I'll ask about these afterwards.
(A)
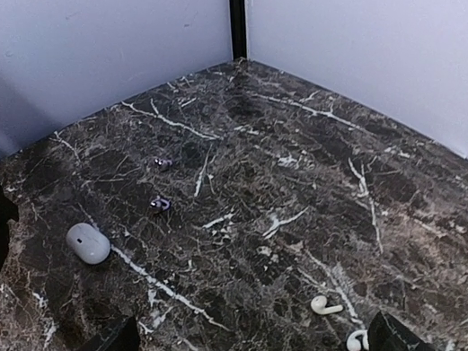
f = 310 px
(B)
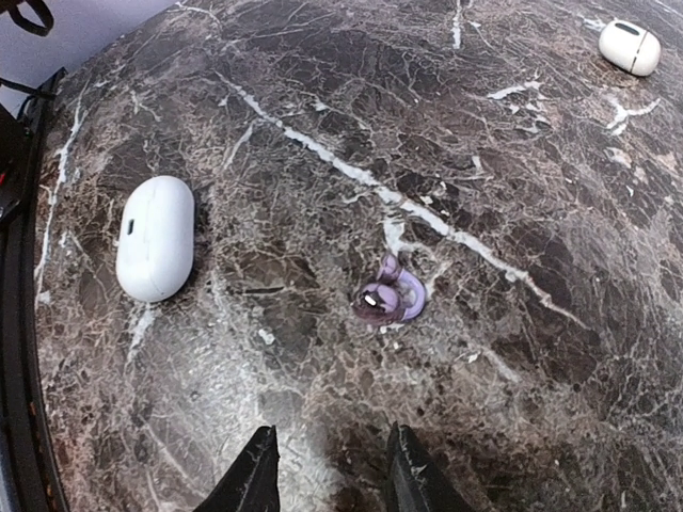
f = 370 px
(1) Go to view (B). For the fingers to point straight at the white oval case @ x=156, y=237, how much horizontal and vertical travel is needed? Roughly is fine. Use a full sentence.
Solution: Move 8 centimeters left and 3 centimeters up to align with the white oval case @ x=156, y=237.
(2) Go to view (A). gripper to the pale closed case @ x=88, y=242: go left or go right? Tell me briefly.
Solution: Looks like left.
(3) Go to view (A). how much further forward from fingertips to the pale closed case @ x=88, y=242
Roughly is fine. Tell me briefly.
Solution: Something like 19 centimeters.
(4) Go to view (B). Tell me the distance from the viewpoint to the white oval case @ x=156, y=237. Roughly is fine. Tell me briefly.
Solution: It's 15 centimeters away.
